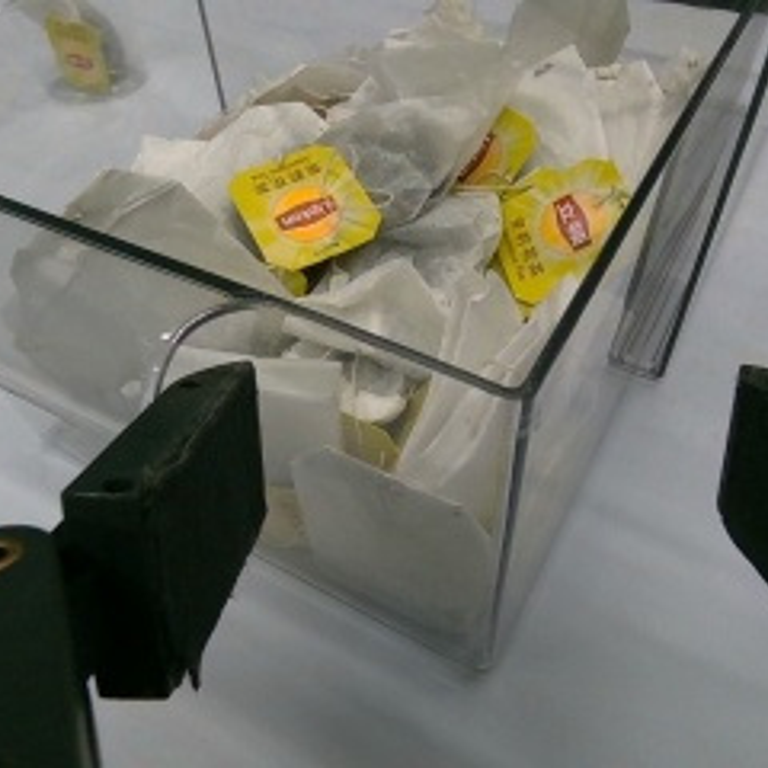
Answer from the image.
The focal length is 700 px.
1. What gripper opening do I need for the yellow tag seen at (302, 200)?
2.6 centimetres.
